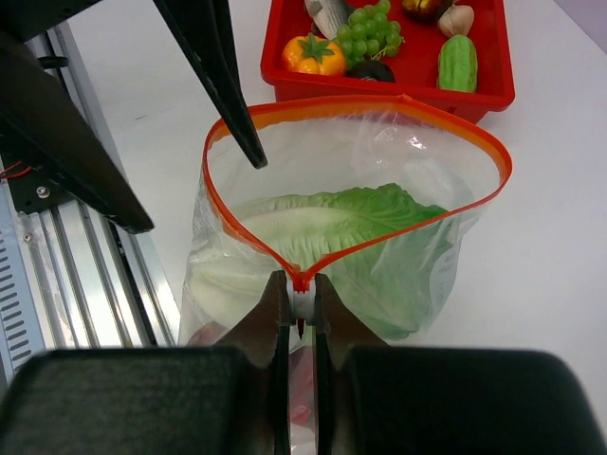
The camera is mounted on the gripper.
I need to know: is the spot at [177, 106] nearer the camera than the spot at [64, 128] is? no
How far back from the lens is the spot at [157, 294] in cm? 40.1
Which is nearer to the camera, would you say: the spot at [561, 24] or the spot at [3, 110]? spot at [3, 110]
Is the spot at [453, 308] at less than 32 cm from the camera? no
